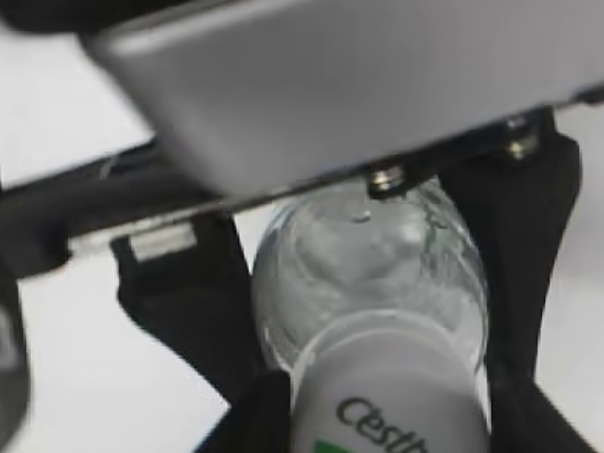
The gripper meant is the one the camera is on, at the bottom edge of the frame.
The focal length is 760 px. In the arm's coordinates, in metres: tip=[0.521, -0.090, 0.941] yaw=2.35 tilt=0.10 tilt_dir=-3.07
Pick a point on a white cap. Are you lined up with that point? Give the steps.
White cap: pixel (391, 450)
Going straight down, the gripper lands at: (391, 433)
Error right in the picture ~ -0.001 m
Error up in the picture ~ 0.001 m
Picture right, in the arm's axes = (cos(yaw), sin(yaw)) = (cos(2.35), sin(2.35)) = (-0.703, 0.711)
Picture up, in the arm's axes = (-sin(yaw), cos(yaw)) = (-0.711, -0.703)
Move = error right * picture right + error up * picture up = -0.001 * (-0.703, 0.711) + 0.001 * (-0.711, -0.703) = (0.000, -0.001) m
New position = tip + move = (0.521, -0.090) + (0.000, -0.001) = (0.521, -0.091) m
Length of the move = sqrt(0.000**2 + (-0.001)**2) = 0.001 m
Lined up (within 0.02 m)? 0.001 < 0.02, so yes
